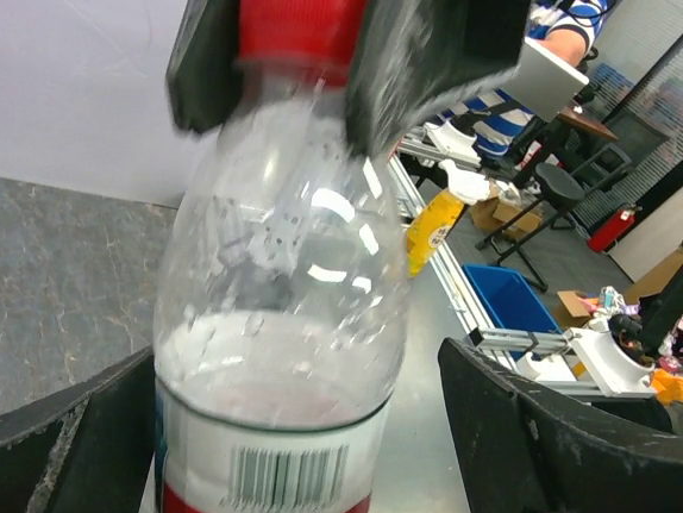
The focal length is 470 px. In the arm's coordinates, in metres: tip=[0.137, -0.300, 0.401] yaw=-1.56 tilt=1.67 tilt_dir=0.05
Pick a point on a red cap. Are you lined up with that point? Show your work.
Red cap: at (311, 30)
Where the gripper would land, going straight down: (303, 345)
Offset right in the picture ≈ -0.031 m
Offset up in the picture ≈ -0.001 m
Picture right, in the arm's axes = (cos(yaw), sin(yaw)) = (cos(-1.56), sin(-1.56)) = (0.011, -1.000)
Picture up, in the arm's axes = (-sin(yaw), cos(yaw)) = (1.000, 0.011)
Move = offset right × picture right + offset up × picture up = -0.031 × (0.011, -1.000) + (-0.001) × (1.000, 0.011) = (-0.001, 0.031) m
Target = tip + move = (0.137, -0.300) + (-0.001, 0.031) = (0.136, -0.269) m
Length of the move = √((-0.001)² + 0.031²) = 0.031 m
Lined up (within 0.02 m)? 0.031 ≥ 0.02, so no
